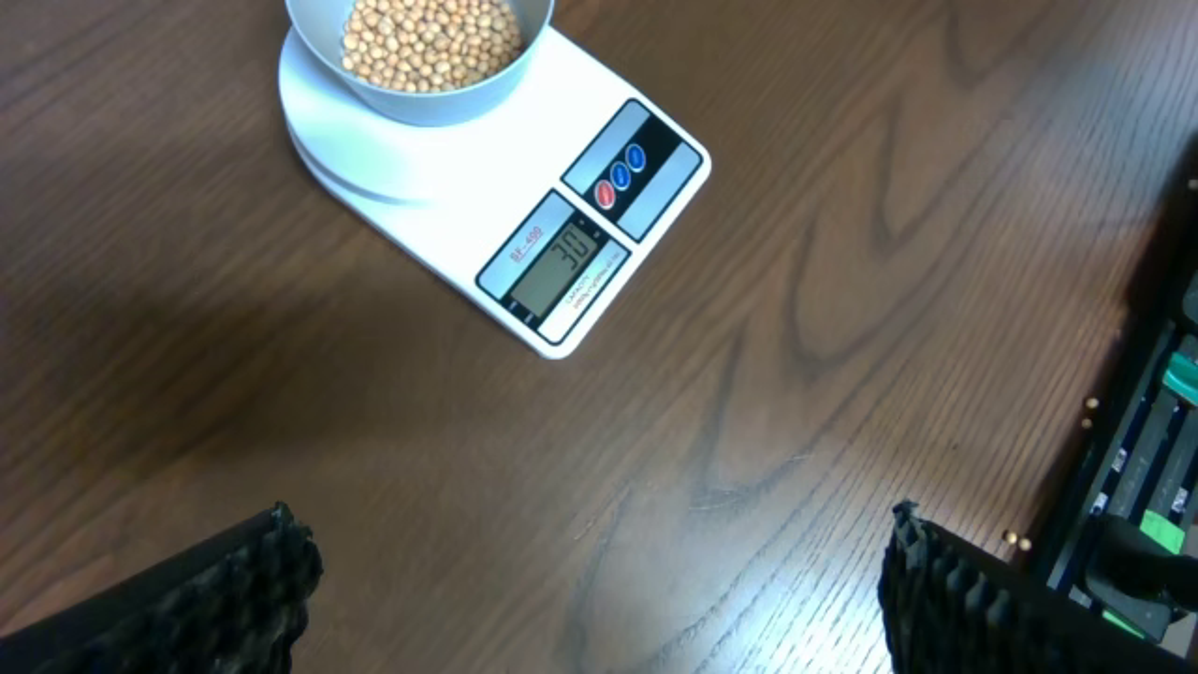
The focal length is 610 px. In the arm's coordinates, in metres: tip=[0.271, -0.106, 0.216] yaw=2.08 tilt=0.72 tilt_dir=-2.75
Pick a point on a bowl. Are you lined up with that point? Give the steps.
Bowl: at (442, 109)
Spot straight below the gripper: (552, 512)
Offset right in the picture ≈ -0.057 m
Offset up in the picture ≈ 0.179 m
Picture right, in the arm's axes = (cos(yaw), sin(yaw)) = (cos(2.08), sin(2.08)) = (-0.487, 0.873)
Picture up, in the arm's axes = (-sin(yaw), cos(yaw)) = (-0.873, -0.487)
Move = offset right · picture right + offset up · picture up = -0.057 · (-0.487, 0.873) + 0.179 · (-0.873, -0.487) = (-0.129, -0.137) m
Target = tip + move = (0.271, -0.106) + (-0.129, -0.137) = (0.142, -0.243) m
Length of the move = √((-0.129)² + (-0.137)²) = 0.188 m
Lined up (within 0.02 m)? 0.188 ≥ 0.02, so no
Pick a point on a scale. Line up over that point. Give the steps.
Scale: at (530, 197)
Spot straight below the gripper: (552, 512)
Offset right in the picture ≈ -0.017 m
Offset up in the picture ≈ 0.162 m
Picture right, in the arm's axes = (cos(yaw), sin(yaw)) = (cos(2.08), sin(2.08)) = (-0.487, 0.873)
Picture up, in the arm's axes = (-sin(yaw), cos(yaw)) = (-0.873, -0.487)
Move = offset right · picture right + offset up · picture up = -0.017 · (-0.487, 0.873) + 0.162 · (-0.873, -0.487) = (-0.133, -0.094) m
Target = tip + move = (0.271, -0.106) + (-0.133, -0.094) = (0.138, -0.200) m
Length of the move = √((-0.133)² + (-0.094)²) = 0.163 m
Lined up before the move (within 0.02 m)? 0.163 ≥ 0.02, so no
